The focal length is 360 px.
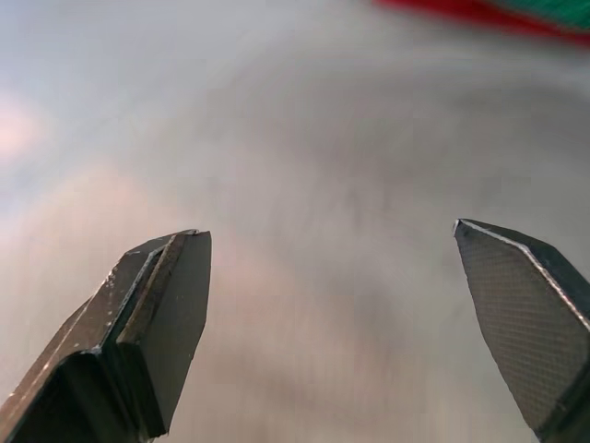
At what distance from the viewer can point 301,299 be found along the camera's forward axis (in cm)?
14.7

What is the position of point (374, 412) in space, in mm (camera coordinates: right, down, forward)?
(26, 64, 120)

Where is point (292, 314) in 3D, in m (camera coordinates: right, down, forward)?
(-0.001, 0.037, 0.143)

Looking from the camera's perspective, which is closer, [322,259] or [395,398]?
[395,398]

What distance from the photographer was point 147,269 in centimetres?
7.0

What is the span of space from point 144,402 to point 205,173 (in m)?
0.150

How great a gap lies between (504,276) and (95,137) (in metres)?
0.233

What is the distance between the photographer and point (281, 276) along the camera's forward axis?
0.154 metres

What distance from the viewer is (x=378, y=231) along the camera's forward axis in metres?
0.170

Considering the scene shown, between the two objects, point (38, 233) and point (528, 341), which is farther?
point (38, 233)

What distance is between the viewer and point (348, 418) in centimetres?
12.0

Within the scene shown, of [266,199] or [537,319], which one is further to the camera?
[266,199]

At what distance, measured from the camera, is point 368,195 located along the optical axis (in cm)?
18.7

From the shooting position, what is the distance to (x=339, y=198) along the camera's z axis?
18.6 centimetres

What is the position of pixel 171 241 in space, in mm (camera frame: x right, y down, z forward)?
(-27, 5, 79)

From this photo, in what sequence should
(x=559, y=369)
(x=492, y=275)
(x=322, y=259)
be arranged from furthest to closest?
1. (x=322, y=259)
2. (x=492, y=275)
3. (x=559, y=369)

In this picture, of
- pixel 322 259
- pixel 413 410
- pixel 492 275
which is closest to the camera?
pixel 492 275

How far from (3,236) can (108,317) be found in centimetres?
15.8

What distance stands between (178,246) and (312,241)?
96 millimetres

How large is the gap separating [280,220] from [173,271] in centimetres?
10.8

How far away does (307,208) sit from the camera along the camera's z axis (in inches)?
7.16

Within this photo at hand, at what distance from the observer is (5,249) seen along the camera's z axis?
0.168m

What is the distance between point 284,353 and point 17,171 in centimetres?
18.6
